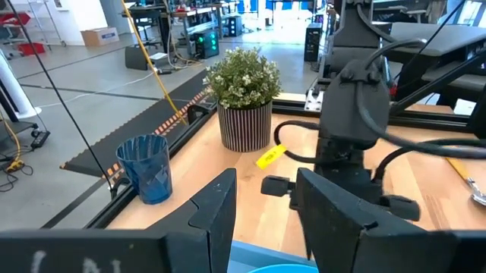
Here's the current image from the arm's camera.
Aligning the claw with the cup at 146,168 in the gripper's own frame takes 18.2 cm to the left and 13.8 cm down.
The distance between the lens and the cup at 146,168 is 42.4 cm.
